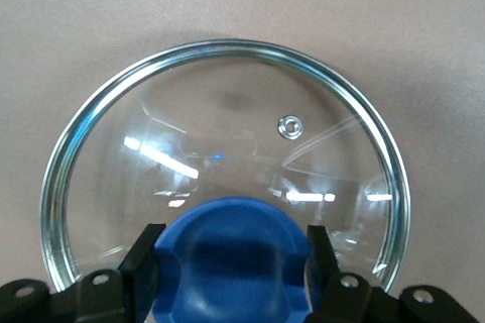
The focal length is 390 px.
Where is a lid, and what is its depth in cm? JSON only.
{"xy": [207, 121], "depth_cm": 19.2}
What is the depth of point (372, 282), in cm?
19.0
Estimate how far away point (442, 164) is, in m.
0.210
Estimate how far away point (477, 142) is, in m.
0.208
